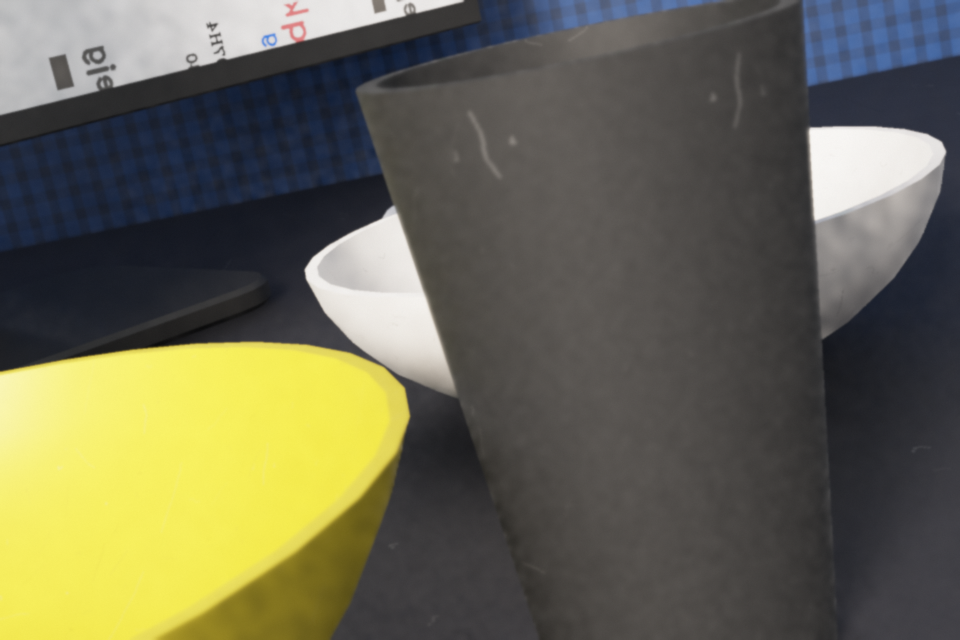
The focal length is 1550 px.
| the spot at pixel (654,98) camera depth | 8 inches |
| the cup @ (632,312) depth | 8 inches |
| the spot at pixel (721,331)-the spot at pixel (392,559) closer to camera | the spot at pixel (721,331) |
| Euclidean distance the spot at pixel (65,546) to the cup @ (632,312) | 6 inches |
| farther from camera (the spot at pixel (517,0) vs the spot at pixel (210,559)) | the spot at pixel (517,0) |
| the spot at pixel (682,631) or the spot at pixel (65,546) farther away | the spot at pixel (65,546) |
